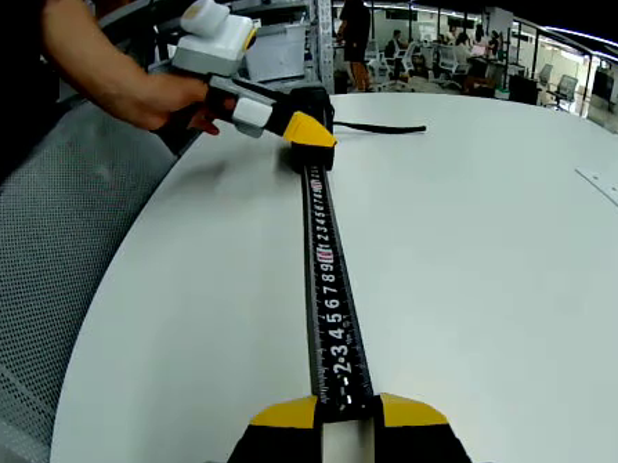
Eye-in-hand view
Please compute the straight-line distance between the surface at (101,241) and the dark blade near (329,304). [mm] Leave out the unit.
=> 280
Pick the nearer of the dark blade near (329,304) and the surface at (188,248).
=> dark blade near (329,304)
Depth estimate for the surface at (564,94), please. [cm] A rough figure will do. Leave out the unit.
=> 330
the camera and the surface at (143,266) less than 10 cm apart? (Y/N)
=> N
